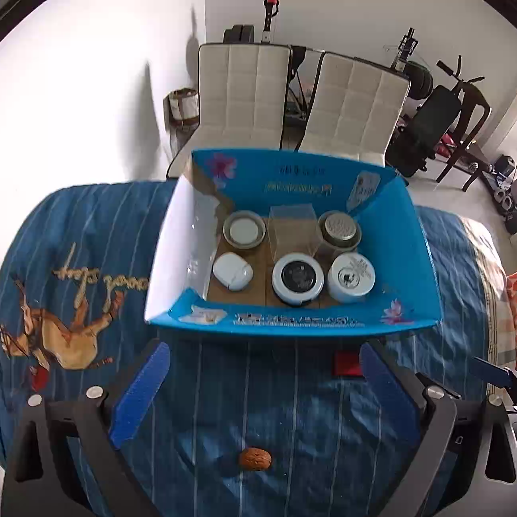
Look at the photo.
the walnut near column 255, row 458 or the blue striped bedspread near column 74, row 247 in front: The walnut
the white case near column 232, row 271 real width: 5.8 cm
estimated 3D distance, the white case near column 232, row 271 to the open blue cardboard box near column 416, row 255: 25.7 cm
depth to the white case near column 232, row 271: 33.4 cm
